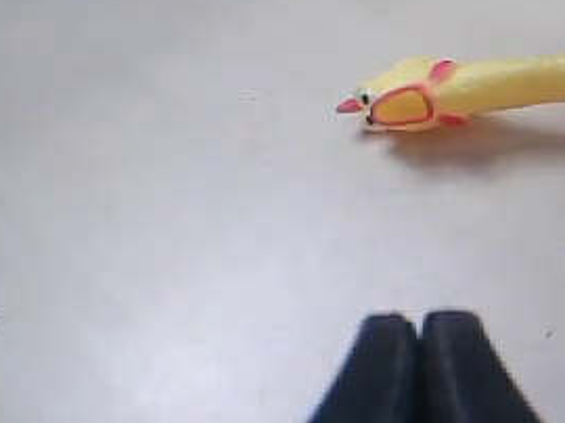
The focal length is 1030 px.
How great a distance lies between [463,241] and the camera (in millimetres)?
477

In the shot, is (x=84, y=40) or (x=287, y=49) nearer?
(x=287, y=49)

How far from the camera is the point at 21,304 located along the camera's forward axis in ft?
1.839

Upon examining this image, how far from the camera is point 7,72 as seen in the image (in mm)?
755

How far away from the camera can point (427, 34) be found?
24.01 inches

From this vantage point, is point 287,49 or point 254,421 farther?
point 287,49

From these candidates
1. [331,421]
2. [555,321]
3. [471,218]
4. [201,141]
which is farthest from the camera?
[201,141]

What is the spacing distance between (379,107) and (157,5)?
279 mm

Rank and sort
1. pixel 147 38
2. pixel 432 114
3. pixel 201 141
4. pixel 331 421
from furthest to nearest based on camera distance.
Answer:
pixel 147 38
pixel 201 141
pixel 432 114
pixel 331 421

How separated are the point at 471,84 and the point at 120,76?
279 millimetres

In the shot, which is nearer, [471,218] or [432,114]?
[471,218]

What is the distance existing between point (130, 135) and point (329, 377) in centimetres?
25.1

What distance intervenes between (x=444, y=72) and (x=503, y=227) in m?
0.093

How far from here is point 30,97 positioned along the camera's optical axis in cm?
71.9

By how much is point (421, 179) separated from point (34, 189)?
9.57 inches

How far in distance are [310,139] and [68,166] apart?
0.157m

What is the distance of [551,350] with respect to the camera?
1.366ft

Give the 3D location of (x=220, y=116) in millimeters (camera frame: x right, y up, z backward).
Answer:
(-37, 57, -623)

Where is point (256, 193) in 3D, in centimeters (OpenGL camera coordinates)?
(-1.4, 1.0, -55.7)

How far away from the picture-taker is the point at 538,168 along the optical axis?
19.43 inches

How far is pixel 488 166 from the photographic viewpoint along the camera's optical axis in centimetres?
50.6

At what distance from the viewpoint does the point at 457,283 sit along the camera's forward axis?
0.460 m

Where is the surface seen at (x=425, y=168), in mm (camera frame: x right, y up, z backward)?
(73, 21, -524)
